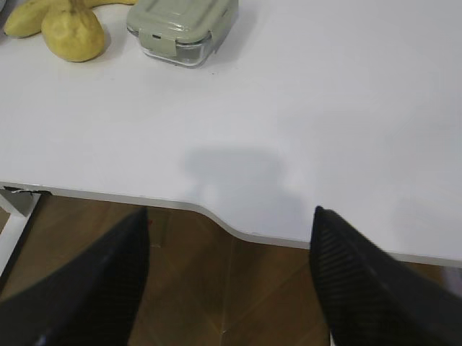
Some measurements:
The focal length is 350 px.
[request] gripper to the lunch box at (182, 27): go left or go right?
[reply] I'm going with left.
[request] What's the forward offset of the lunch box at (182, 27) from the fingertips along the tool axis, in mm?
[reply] Close to 319 mm.
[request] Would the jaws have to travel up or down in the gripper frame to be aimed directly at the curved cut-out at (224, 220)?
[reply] It's down in the gripper's frame.
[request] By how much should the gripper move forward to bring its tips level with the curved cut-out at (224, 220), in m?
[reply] 0.175 m forward.
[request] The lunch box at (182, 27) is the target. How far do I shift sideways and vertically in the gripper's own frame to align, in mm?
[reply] Go 45 mm left and 44 mm up.
